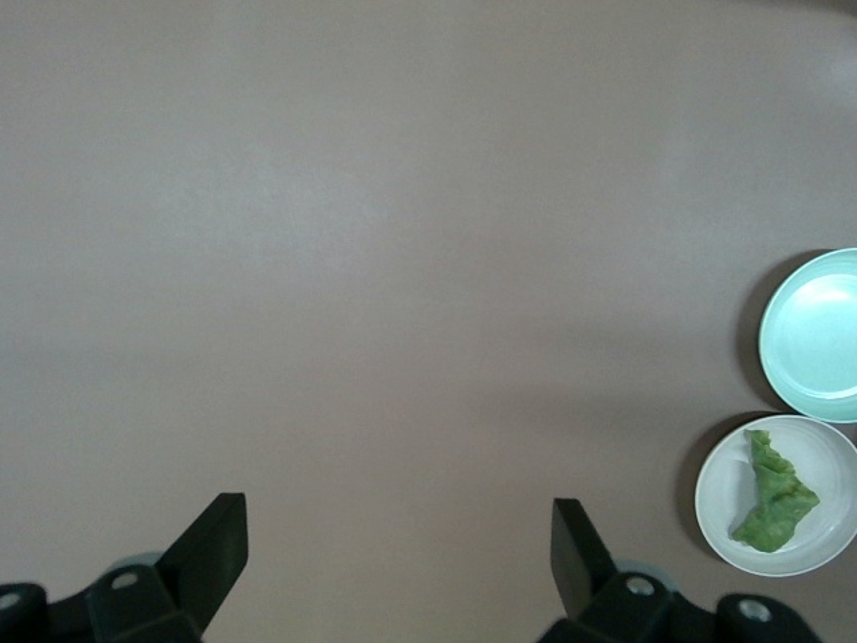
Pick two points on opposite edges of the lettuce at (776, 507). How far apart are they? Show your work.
Actual size ≈ 11.2 cm
Edge pixels: (768, 552), (785, 460)
Size in pixels = √((785 − 768)² + (552 − 460)²) = 94 px
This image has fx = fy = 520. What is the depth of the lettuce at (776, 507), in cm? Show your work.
Distance from the camera = focal length × actual size ÷ size in pixels = 520 × 11.2 ÷ 94 = 62.0 cm
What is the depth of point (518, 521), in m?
0.64
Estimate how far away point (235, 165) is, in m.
0.59
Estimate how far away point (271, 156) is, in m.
0.59
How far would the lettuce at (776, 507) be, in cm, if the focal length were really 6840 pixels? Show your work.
Distance from the camera = focal length × actual size ÷ size in pixels = 6840 × 11.2 ÷ 94 = 815.0 cm
